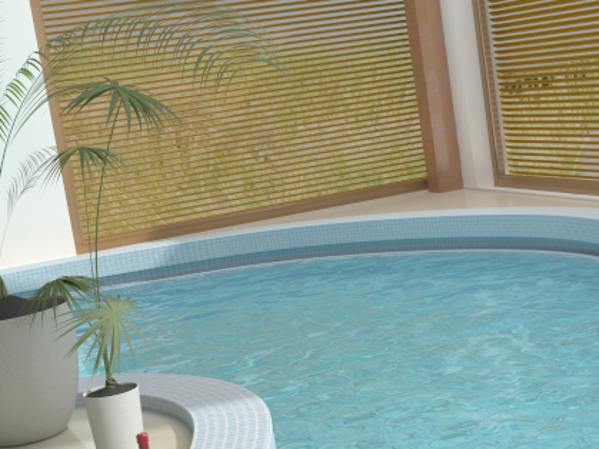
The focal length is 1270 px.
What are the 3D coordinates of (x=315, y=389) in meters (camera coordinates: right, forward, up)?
(0.09, 7.45, -0.97)

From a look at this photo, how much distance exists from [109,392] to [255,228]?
721cm

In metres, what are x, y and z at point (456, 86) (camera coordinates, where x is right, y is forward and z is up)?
(1.73, 13.94, 1.51)

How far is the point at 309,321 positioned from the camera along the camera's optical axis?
31.1 ft

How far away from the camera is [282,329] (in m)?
9.32

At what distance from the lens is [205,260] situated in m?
12.7

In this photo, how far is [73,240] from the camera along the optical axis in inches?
519

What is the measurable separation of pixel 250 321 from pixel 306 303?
57 cm

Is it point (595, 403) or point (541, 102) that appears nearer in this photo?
point (595, 403)

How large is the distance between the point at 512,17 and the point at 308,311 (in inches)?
202

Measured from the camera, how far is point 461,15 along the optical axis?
1370 centimetres

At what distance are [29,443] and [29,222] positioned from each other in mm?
6988

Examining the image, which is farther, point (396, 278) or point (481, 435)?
point (396, 278)

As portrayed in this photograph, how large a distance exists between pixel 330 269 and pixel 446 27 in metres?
3.66

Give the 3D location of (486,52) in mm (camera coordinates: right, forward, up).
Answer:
(2026, 13688, 1858)

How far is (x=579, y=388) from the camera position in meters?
6.61

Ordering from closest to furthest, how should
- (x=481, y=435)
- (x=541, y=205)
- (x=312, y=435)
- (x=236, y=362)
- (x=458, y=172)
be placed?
(x=481, y=435) → (x=312, y=435) → (x=236, y=362) → (x=541, y=205) → (x=458, y=172)

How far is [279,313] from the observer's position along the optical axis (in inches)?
391

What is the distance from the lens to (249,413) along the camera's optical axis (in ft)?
19.2

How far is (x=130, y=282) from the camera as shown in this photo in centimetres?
1262

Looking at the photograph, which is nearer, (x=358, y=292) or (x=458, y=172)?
(x=358, y=292)

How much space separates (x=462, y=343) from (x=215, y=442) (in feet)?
9.47

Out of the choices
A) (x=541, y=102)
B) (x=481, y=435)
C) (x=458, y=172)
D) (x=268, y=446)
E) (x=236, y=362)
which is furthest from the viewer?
(x=458, y=172)
